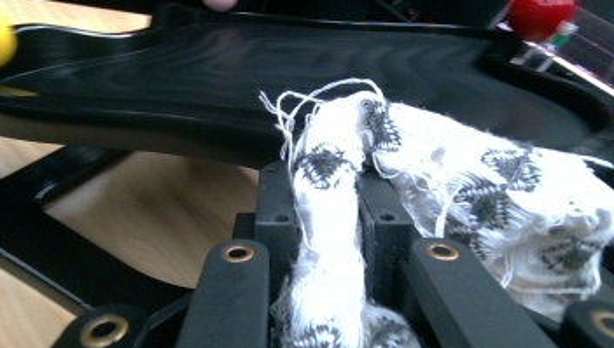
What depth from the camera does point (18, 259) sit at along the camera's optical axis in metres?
0.210

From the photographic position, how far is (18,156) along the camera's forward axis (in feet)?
0.870

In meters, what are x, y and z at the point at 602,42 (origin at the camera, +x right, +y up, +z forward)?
(0.975, 0.436, 1.301)

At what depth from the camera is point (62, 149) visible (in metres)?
0.279

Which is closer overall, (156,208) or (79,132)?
(79,132)

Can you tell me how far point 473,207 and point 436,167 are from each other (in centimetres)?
1.3

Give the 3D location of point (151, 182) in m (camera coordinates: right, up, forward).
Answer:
(-0.131, -0.007, 0.312)

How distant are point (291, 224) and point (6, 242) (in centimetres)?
22.1

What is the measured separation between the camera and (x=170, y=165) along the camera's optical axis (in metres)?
0.337

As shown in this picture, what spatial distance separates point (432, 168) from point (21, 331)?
22.6cm

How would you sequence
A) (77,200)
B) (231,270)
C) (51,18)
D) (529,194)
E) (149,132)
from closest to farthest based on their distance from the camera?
(231,270) → (529,194) → (149,132) → (77,200) → (51,18)

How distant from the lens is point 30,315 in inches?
7.95

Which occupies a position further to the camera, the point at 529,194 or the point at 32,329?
the point at 32,329

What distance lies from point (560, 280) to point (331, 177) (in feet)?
0.200

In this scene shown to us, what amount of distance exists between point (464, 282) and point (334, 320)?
0.075ft

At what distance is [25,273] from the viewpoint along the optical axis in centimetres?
20.9

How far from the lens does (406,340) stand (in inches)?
2.70

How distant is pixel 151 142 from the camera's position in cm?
14.7

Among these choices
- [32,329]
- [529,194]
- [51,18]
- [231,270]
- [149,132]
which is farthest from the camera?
[51,18]

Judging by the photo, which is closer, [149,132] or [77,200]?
[149,132]

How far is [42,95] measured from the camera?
6.13 inches

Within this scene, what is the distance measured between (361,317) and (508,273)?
46mm

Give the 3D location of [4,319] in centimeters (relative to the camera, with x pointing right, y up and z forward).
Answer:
(-16.3, -7.8, 19.5)
